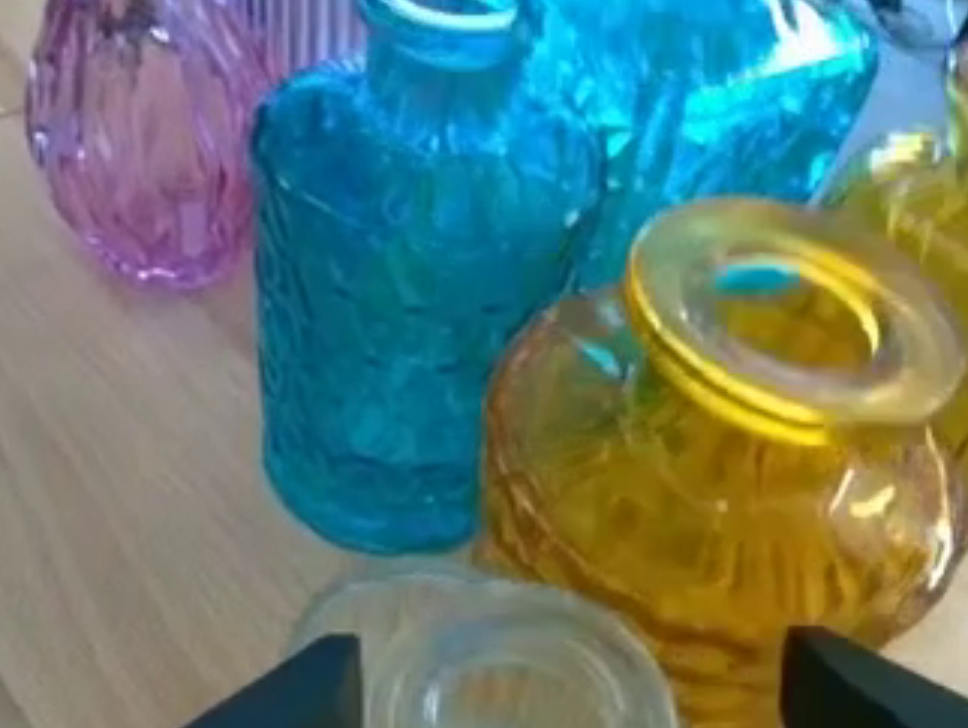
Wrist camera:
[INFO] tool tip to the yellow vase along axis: 1 inch
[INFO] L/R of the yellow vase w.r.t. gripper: right
